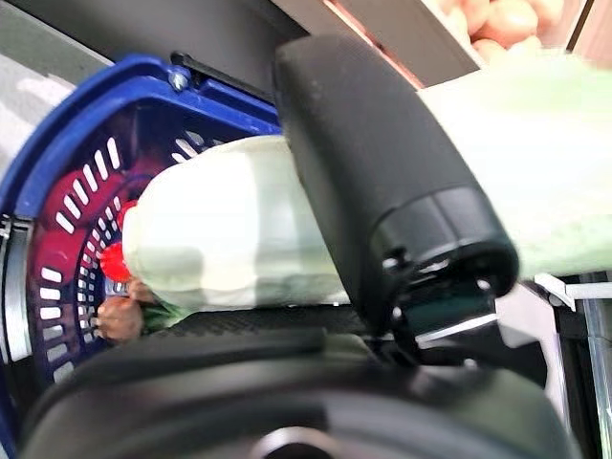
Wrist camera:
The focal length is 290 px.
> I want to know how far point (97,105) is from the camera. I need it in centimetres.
26.9 centimetres
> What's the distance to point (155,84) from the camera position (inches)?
11.6 inches
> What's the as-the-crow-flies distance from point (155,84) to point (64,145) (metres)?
0.104 metres
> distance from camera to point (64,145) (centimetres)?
25.3 centimetres
